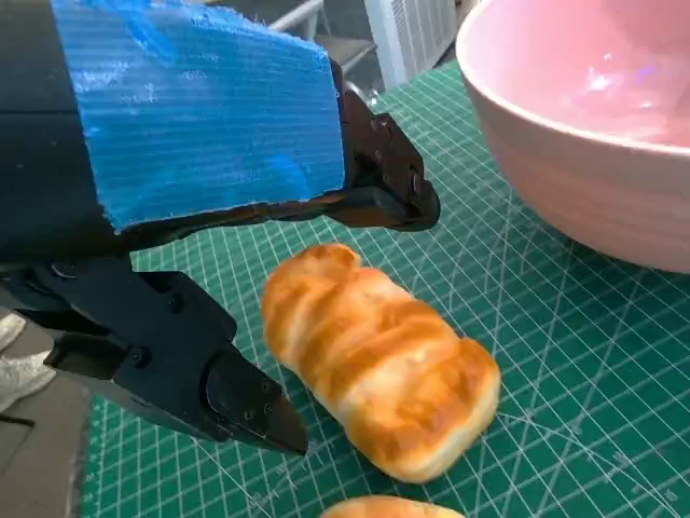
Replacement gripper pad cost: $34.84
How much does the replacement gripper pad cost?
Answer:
The replacement gripper pad costs $34.84.
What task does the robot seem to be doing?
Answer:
Picking up bread
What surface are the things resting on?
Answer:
They are resting on a green cutting mat with a grid of white lines.
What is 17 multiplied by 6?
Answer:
102
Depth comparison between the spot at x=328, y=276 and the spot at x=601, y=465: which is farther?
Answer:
The spot at x=328, y=276.
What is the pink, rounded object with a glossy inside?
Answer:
It is a large pink bowl.
